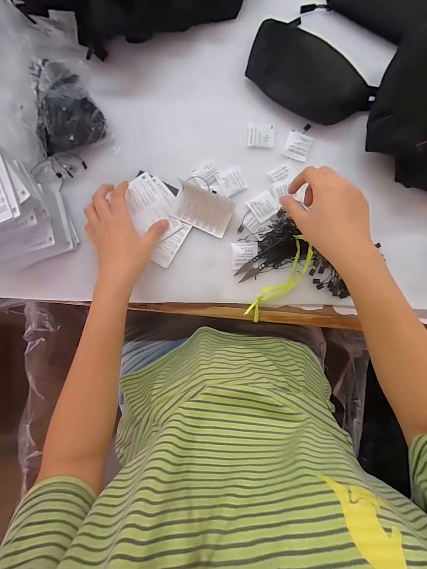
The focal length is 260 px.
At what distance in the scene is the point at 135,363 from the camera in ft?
1.509

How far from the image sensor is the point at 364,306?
0.973 feet

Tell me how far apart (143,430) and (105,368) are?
0.313ft

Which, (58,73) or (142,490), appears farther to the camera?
(58,73)

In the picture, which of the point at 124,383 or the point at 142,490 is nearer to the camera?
the point at 142,490

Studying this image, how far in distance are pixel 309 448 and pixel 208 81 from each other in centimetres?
51.4

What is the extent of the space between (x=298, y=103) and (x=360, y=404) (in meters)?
0.588

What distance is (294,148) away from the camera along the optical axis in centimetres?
40.4

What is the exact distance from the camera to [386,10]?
0.392 meters

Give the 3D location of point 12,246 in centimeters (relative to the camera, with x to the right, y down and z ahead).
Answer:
(-27.0, -5.2, 35.0)

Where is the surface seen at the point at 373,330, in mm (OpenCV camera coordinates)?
(184, 53, 299)

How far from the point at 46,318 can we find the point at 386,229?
0.683 m

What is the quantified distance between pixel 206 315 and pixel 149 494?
0.236 metres

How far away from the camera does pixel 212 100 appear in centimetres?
41.1

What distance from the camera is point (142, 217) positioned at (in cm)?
40.3

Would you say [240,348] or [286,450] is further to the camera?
[240,348]

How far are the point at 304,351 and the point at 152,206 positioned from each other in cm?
33.5

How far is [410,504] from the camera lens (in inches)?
8.94

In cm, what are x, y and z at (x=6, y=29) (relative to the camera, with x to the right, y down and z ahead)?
(-26.8, -33.0, 33.8)

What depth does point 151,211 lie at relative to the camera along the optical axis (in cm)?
40.1

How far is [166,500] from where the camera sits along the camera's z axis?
0.208 metres

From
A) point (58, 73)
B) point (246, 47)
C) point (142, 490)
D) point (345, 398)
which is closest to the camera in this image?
point (142, 490)

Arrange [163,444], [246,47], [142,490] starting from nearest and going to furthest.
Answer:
1. [142,490]
2. [163,444]
3. [246,47]
